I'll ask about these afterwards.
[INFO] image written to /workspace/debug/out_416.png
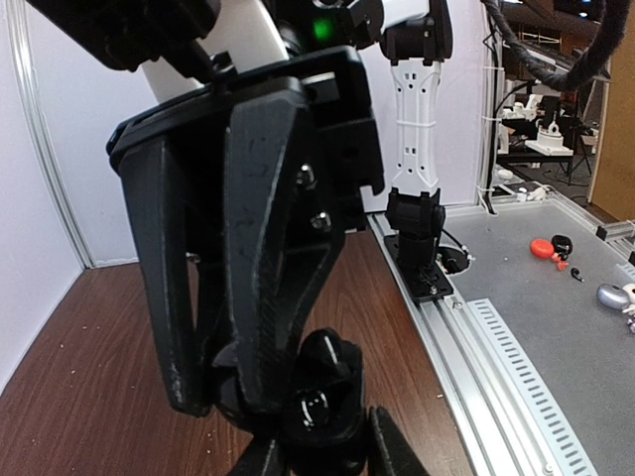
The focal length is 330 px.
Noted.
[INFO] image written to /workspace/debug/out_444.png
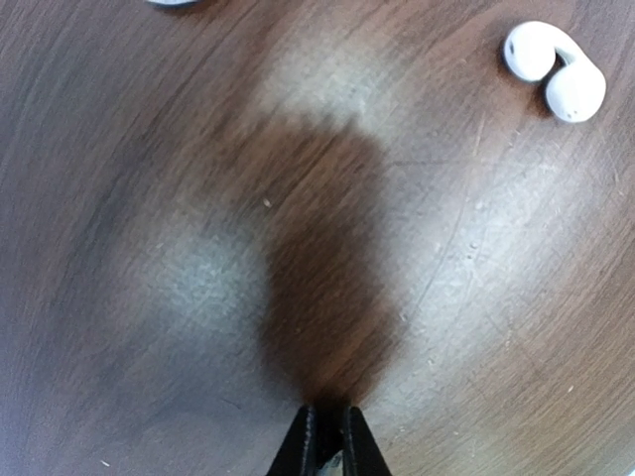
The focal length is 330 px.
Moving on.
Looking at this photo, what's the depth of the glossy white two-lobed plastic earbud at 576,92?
About 5.8 cm from the camera.
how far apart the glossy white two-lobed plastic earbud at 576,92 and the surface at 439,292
Somewhere around 6.3 cm.
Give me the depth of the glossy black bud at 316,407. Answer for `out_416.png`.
It's about 8.0 cm away.
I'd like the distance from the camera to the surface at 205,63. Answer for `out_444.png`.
Looks like 6.7 cm.
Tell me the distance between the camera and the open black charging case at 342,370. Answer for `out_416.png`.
8.9 cm.
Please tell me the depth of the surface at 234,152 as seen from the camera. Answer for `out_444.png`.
About 7.3 cm from the camera.
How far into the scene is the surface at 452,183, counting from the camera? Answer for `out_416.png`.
Roughly 73.0 cm from the viewpoint.
